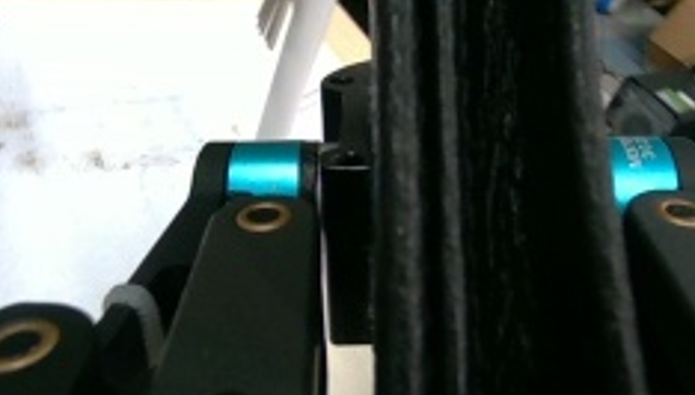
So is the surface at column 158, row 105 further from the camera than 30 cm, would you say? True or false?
true
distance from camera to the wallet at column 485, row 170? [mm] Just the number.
67
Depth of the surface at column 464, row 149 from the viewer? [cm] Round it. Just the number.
7
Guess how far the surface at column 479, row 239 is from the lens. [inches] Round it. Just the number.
3
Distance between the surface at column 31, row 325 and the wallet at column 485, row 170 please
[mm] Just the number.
47
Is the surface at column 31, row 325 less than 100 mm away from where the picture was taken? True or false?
true
